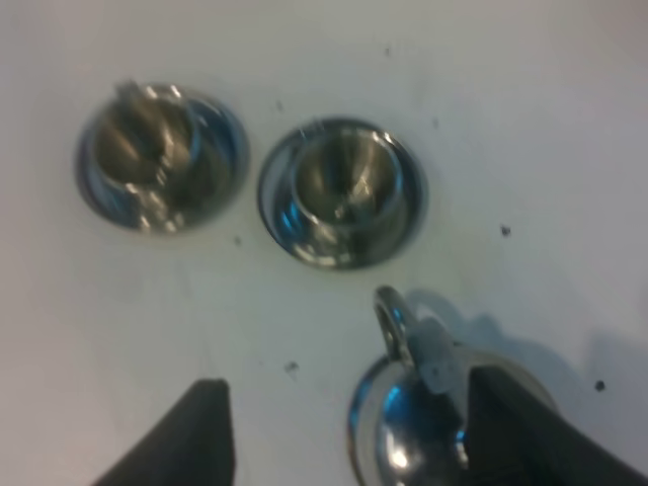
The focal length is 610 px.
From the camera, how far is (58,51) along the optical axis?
39.2cm

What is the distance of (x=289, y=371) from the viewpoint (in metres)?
0.332

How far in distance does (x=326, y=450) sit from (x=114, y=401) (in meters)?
0.115

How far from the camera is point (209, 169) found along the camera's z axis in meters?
0.357

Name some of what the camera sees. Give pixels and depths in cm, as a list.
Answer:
- teapot (424, 431): 24.2 cm

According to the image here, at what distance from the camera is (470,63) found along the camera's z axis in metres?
0.378

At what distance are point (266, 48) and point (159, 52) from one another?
67 mm

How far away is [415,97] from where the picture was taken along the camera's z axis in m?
0.373

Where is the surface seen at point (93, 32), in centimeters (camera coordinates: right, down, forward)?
(-14.7, -13.4, 39.4)

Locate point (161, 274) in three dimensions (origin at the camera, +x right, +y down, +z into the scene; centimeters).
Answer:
(-9.3, 1.7, 34.9)

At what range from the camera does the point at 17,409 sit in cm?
33.2

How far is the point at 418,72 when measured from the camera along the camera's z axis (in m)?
0.378

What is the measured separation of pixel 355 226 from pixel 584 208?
136mm

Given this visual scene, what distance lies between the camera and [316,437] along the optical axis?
322 mm

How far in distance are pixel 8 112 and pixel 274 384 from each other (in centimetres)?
23.3
